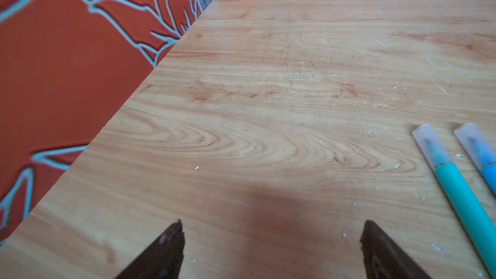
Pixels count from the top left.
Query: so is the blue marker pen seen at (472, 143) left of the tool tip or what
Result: no
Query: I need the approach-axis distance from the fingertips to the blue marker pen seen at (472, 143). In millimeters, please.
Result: It's 81 millimeters.
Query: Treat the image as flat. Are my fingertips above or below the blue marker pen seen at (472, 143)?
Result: The fingertips appear below the blue marker pen seen at (472, 143) in the image.
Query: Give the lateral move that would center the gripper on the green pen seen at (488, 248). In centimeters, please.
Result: Should be 13.9 centimeters to the right.
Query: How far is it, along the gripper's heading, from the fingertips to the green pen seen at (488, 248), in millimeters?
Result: The green pen seen at (488, 248): 16 millimeters.
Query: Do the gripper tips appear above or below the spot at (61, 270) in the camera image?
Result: In the camera image, the gripper tips are above the spot at (61, 270).
